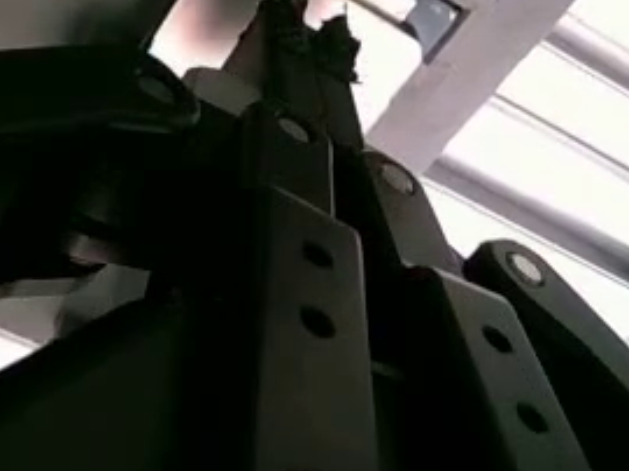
> How far away from the viewer does the shiny cpu @ (224, 8) sit? Answer in a sentence.
From where the picture was taken, the shiny cpu @ (224, 8) is about 158 mm away.
> How far is point (36, 462) away from point (45, 24)? Answer in a sentence.
The segment joining point (36, 462) and point (45, 24) has a length of 124 mm.
> Where along the depth axis is point (369, 99), counting from the camera? Tell me briefly.
The camera is separated from point (369, 99) by 170 mm.
> How much more remote from the camera is point (441, 183) than point (136, 390)? Answer in a sentence.
Subtracting the depth of point (136, 390) from that of point (441, 183) gives 135 mm.
> How much farther than point (36, 462) is point (45, 24) from the camera? Answer in a sentence.
Point (45, 24) sits deeper in the scene than point (36, 462), by 105 mm.
> Can you estimate how far point (613, 287) is from the shiny cpu @ (224, 8)? Answer in a sentence.
A string stretched from the shiny cpu @ (224, 8) to point (613, 287) would measure 127 mm.
> Where along the depth axis is point (560, 52), counting from the camera? Tell me briefly.
Along the camera's viewing axis, point (560, 52) is 191 mm out.
> How much distance separates the camera from point (613, 287)? Answer in a sentence.
The distance between the camera and point (613, 287) comes out to 234 mm.
